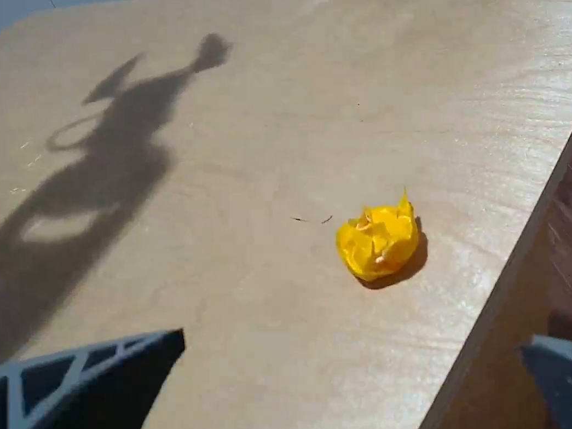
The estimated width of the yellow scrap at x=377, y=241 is 3.9 centimeters.
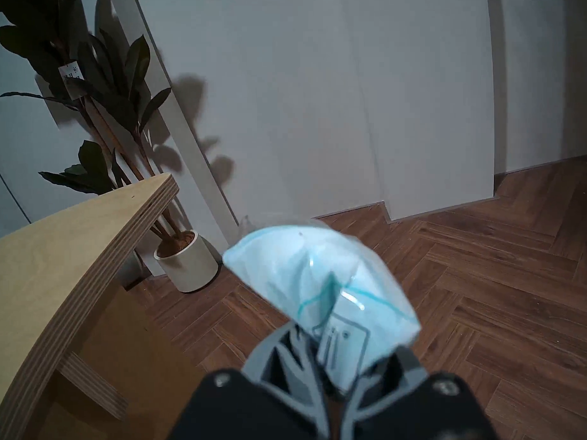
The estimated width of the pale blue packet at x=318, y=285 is 3.5 centimeters.
